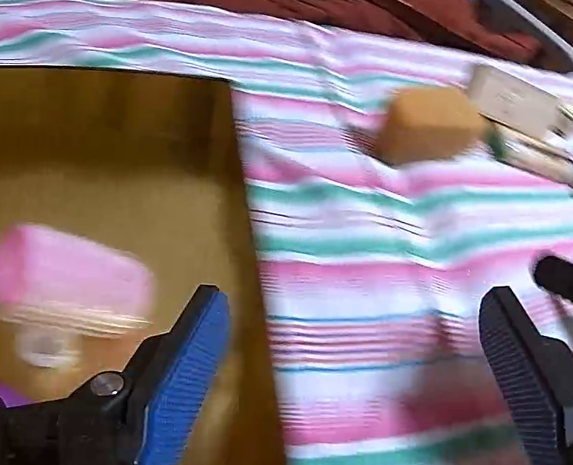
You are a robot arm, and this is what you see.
1. How far is point (386, 186) from where the picture was taken?
About 34.0 centimetres.
2. How long would a straight line from point (176, 220) to the pink box @ (70, 280) be?
About 11.2 centimetres.
3. What's the camera depth reading for point (29, 145)?
About 29.1 centimetres.
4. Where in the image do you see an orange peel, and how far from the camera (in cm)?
The camera can't see the orange peel from here.
